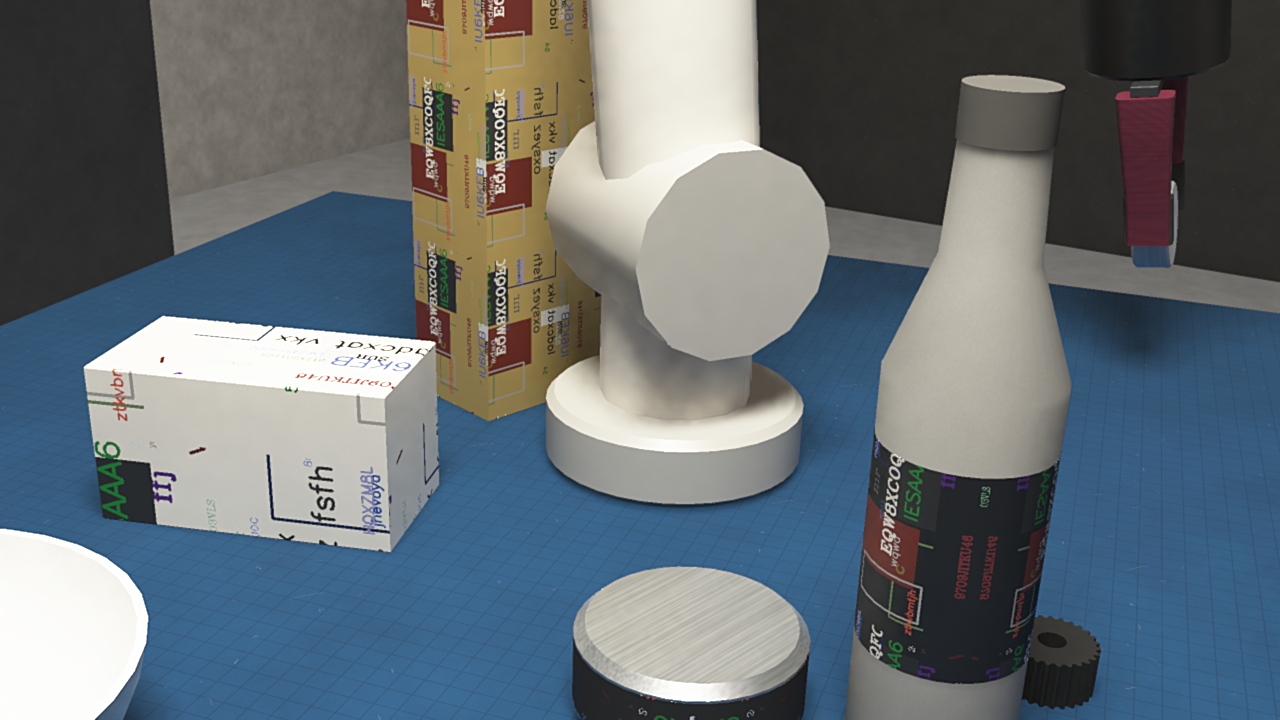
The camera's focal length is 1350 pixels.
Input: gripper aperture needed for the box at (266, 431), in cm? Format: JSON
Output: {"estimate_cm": 9.7}
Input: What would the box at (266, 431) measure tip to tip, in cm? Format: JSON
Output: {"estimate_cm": 15.3}
